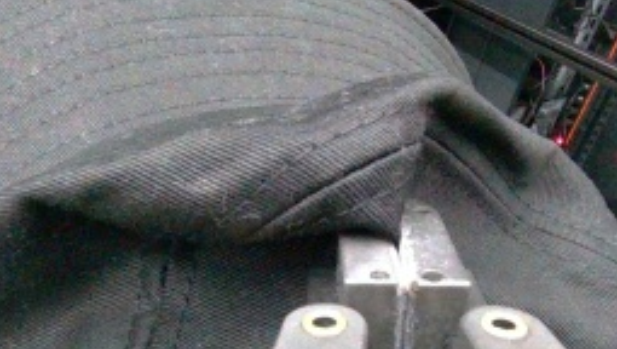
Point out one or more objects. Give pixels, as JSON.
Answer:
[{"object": "cloth", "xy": [156, 187]}]

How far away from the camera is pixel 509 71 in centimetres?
134.0

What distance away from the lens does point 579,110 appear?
1.78 m

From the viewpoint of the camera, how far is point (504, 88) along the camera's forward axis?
4.472ft

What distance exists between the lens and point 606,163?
1.64 meters
